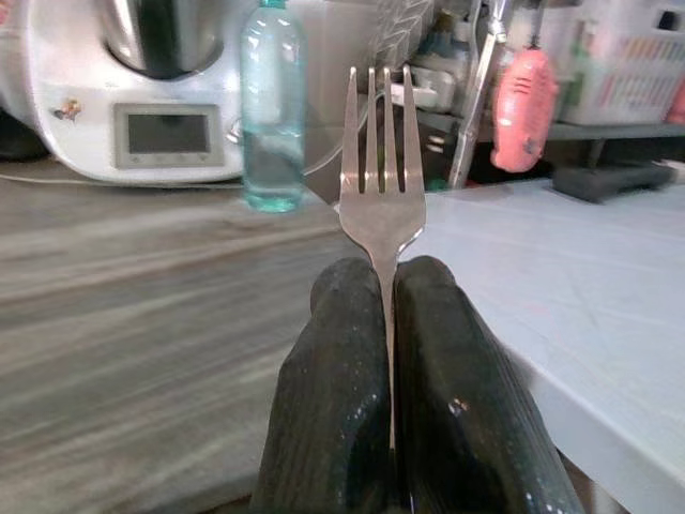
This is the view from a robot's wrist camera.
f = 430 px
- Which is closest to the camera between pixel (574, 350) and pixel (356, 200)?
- Pixel (356, 200).
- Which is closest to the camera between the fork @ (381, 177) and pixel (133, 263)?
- The fork @ (381, 177).
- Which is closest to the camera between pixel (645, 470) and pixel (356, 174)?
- Pixel (356, 174).
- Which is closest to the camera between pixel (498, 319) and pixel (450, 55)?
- Pixel (498, 319).
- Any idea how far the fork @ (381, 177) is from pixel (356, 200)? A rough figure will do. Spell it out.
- One centimetre.
